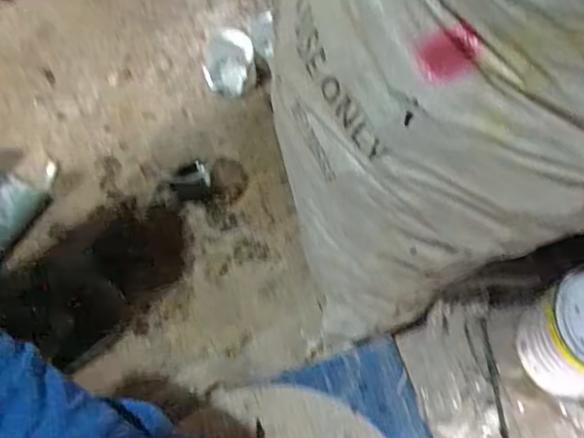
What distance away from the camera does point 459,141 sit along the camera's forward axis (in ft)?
1.36

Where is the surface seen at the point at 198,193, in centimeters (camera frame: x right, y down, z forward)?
(-11.1, -3.0, 74.3)

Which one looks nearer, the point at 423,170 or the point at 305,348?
the point at 423,170

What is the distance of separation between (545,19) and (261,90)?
0.51 meters

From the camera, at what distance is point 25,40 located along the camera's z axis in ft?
2.73

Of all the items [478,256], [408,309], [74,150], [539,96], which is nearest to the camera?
[539,96]

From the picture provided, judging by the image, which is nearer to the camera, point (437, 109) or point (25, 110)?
point (437, 109)

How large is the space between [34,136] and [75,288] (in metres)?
0.21

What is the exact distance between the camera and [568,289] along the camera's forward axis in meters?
0.54

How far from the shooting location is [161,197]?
741 mm

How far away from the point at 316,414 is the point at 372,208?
0.23 metres

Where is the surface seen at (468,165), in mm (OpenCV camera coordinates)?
(124, -38, 426)

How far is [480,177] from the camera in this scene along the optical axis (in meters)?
0.43

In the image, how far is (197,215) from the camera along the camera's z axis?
0.73 metres

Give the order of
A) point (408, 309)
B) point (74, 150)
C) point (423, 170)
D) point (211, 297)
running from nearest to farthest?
point (423, 170)
point (408, 309)
point (211, 297)
point (74, 150)

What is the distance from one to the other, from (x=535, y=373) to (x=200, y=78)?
1.736 feet

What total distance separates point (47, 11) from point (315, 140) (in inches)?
20.47

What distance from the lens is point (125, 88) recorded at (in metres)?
0.79

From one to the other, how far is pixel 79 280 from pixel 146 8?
378 mm

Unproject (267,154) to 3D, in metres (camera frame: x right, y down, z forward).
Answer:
(-0.030, -0.080, 0.757)

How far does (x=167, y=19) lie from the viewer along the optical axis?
833 mm

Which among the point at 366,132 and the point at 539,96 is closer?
the point at 539,96

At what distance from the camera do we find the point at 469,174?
1.419ft
